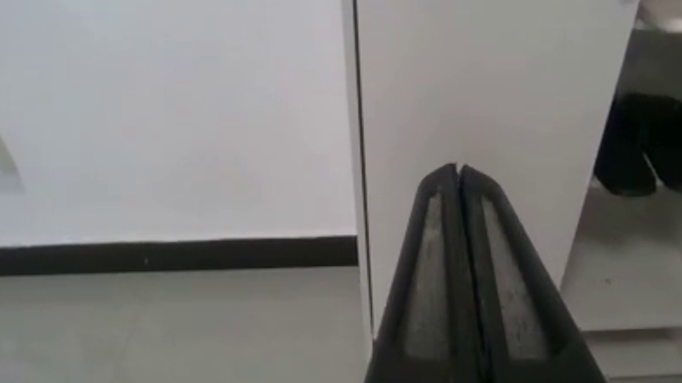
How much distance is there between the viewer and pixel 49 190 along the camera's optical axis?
111.5 cm

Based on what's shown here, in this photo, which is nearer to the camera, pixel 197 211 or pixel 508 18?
pixel 508 18

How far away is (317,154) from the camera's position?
1042mm

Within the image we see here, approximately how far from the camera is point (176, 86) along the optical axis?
0.97m

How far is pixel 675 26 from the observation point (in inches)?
22.71

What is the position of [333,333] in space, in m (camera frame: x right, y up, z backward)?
(-0.012, -0.270, -1.082)

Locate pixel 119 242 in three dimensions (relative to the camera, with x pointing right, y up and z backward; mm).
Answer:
(-433, -103, -1185)

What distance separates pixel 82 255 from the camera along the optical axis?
3.943 feet

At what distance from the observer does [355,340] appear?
106.7 cm

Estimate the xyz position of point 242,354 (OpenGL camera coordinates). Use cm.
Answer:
(-17.7, -30.0, -106.7)

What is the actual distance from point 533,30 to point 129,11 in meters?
0.62

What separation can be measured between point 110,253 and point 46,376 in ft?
0.82

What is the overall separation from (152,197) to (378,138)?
636 millimetres

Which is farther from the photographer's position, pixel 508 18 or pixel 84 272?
pixel 84 272

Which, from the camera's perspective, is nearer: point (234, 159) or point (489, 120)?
point (489, 120)

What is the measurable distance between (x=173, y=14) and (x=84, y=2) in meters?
0.12

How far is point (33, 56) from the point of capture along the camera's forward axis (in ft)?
3.11

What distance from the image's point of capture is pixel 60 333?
1.14 meters

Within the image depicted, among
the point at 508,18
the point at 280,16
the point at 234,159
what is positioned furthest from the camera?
the point at 234,159

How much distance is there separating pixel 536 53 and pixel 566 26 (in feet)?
0.12

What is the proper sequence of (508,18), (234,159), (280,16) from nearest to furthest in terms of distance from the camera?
(508,18) < (280,16) < (234,159)

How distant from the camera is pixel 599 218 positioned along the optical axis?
1046 millimetres

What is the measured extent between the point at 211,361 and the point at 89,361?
0.726ft
